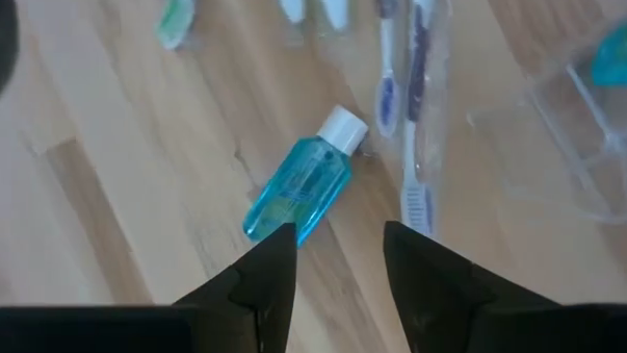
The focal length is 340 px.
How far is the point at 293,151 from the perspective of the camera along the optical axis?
0.191m

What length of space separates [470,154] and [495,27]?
7.0 cm

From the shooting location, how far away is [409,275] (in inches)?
3.35

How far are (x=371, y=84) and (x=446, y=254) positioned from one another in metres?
0.135

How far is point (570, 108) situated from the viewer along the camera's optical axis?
180 millimetres

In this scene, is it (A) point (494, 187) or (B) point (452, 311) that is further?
(A) point (494, 187)

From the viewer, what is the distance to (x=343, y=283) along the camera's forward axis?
205mm

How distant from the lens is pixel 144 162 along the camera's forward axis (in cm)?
22.0

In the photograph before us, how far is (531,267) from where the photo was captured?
0.618 ft

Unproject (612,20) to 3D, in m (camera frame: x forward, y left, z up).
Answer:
(0.173, -0.156, 0.081)

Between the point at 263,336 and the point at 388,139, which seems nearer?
the point at 263,336

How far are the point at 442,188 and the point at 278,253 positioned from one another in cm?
14.0

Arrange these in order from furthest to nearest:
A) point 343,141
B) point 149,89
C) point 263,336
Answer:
1. point 149,89
2. point 343,141
3. point 263,336

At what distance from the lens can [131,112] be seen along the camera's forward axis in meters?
0.219

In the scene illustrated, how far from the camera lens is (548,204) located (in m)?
0.185

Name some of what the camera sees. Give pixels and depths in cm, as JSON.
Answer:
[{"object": "teal tube", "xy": [301, 186], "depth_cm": 18.9}]

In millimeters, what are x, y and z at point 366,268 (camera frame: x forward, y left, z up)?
(203, -32, -55)

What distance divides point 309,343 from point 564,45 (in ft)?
0.737
